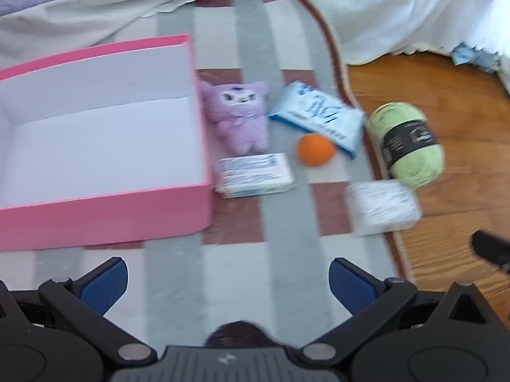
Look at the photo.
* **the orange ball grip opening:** 0.045 meters
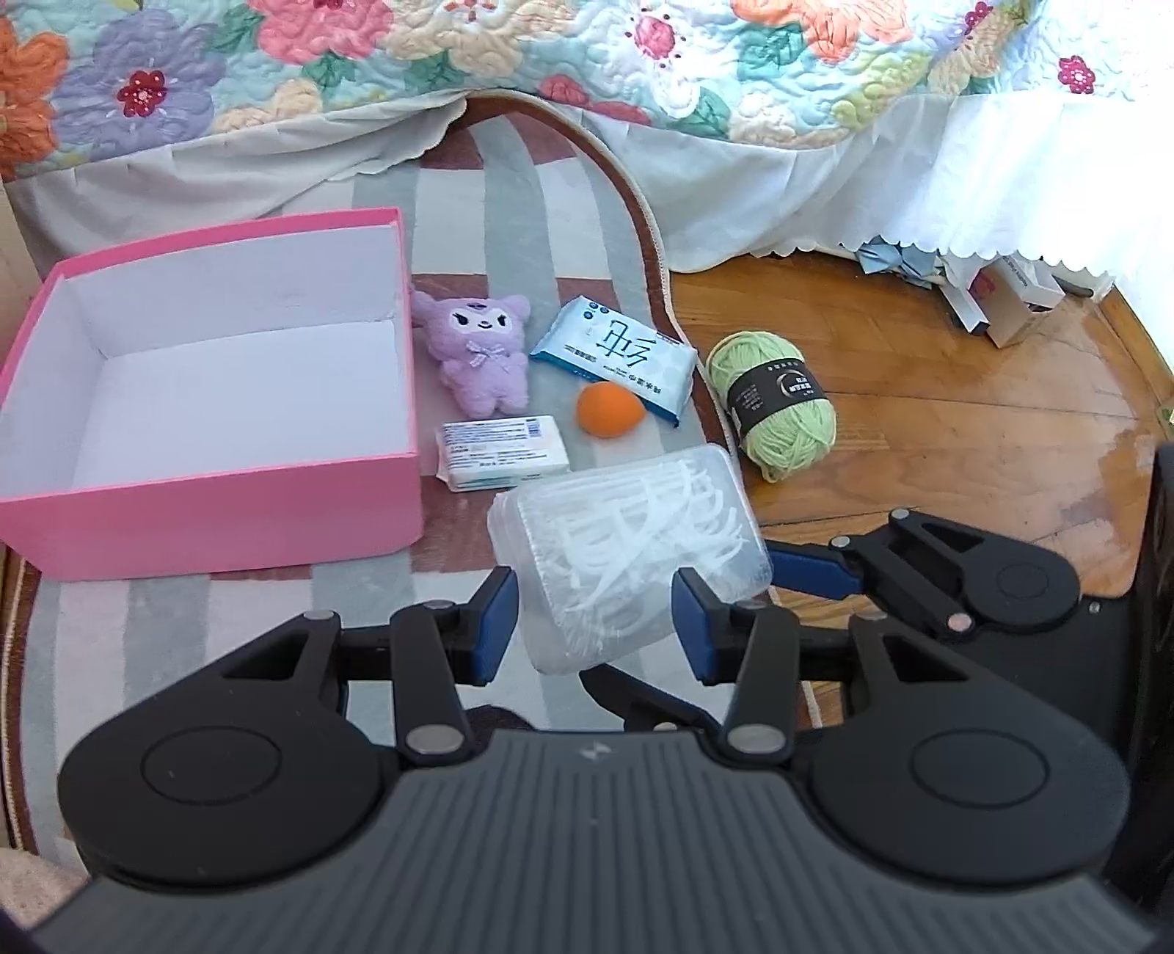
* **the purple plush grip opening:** 0.072 meters
